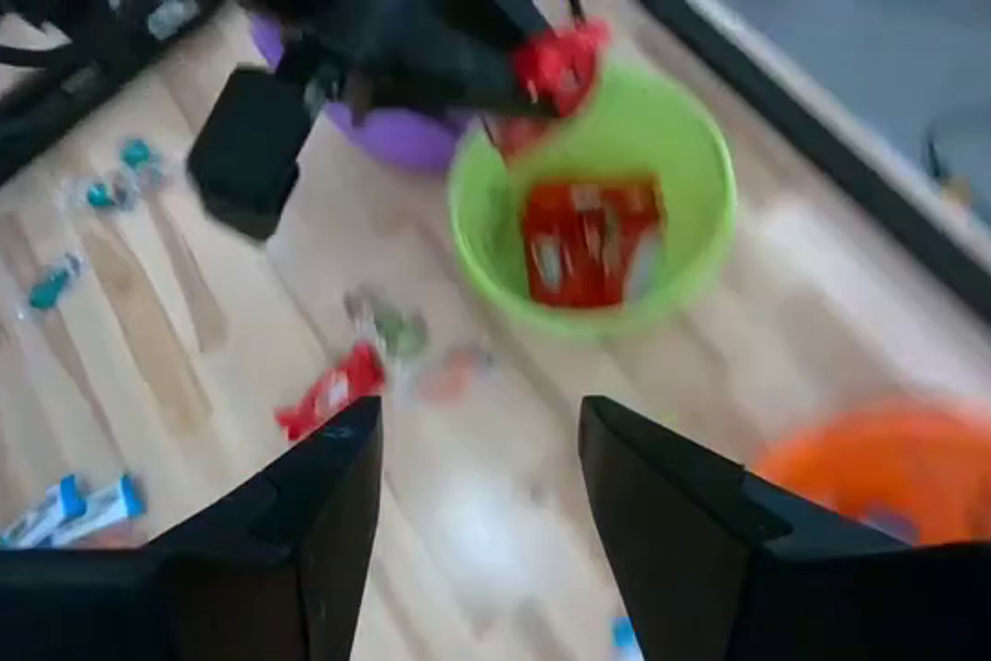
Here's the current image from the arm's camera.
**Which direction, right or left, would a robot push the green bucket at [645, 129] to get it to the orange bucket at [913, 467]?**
Right.

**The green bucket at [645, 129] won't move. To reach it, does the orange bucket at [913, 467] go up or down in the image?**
Up.

